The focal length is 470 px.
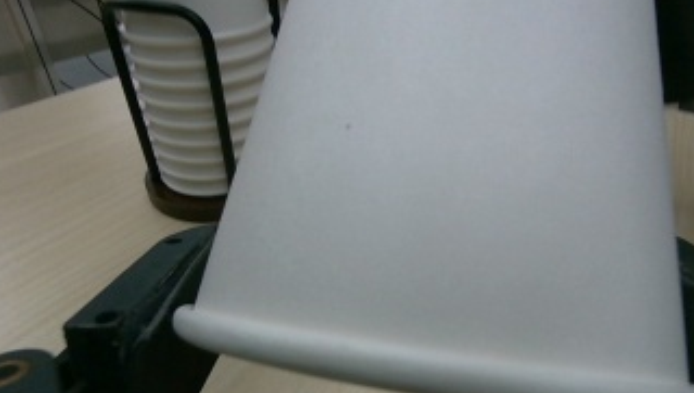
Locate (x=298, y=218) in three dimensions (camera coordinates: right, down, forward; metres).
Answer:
(-0.007, 0.003, 0.066)

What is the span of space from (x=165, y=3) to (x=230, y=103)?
0.193 feet

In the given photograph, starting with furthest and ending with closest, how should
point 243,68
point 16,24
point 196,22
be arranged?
point 16,24
point 243,68
point 196,22

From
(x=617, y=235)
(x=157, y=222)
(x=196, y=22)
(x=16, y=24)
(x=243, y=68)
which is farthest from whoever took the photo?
(x=16, y=24)

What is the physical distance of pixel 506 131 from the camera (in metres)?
0.061

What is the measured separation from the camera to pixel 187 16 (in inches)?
9.53

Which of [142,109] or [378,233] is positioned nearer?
[378,233]

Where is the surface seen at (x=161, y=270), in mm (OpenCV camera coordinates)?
(-30, 12, 79)

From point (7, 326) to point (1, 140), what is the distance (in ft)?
0.772

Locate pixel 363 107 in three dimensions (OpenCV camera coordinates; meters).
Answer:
(0.002, -0.012, 0.067)

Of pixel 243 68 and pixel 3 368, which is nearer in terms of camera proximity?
pixel 3 368

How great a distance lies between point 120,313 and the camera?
0.223ft

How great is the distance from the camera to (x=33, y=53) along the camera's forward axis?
139.0 cm

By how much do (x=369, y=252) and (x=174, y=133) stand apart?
0.825ft

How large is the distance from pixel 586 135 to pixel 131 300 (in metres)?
0.069

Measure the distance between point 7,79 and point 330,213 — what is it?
1682 mm

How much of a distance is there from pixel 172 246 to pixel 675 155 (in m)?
0.393

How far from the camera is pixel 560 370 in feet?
0.174

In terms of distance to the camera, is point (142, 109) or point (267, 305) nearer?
point (267, 305)

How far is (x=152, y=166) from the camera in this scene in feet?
1.024

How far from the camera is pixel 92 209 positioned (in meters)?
0.318

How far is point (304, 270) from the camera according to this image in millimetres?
63

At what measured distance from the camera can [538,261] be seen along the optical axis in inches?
2.24
